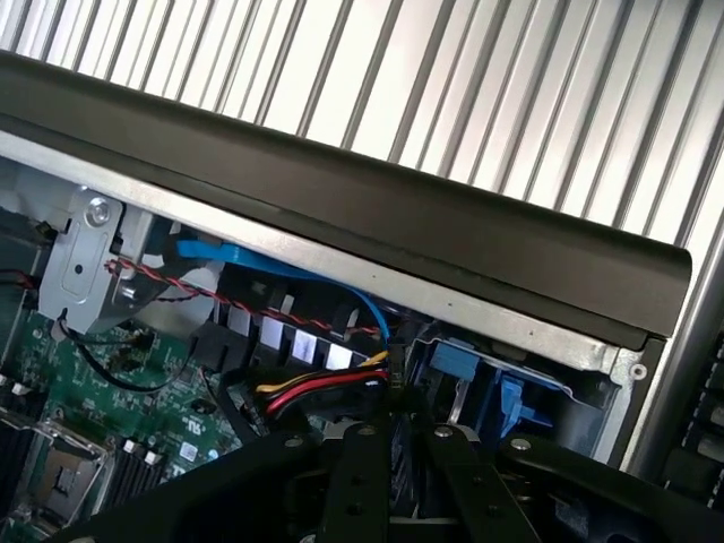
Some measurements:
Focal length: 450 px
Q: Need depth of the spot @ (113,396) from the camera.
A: 14.2 inches
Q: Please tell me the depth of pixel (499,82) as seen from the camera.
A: 12.8 inches
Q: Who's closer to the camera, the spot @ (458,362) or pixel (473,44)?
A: The spot @ (458,362)
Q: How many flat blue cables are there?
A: One.
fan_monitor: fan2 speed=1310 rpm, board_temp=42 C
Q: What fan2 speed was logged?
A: 1310 rpm.
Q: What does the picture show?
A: A black gripper reaches into an open computer case with a circuit board and colored cables, beside a ridged metallic surface.
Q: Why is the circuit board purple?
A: It isn't purple; it's green.
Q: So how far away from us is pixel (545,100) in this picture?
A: 12.5 inches
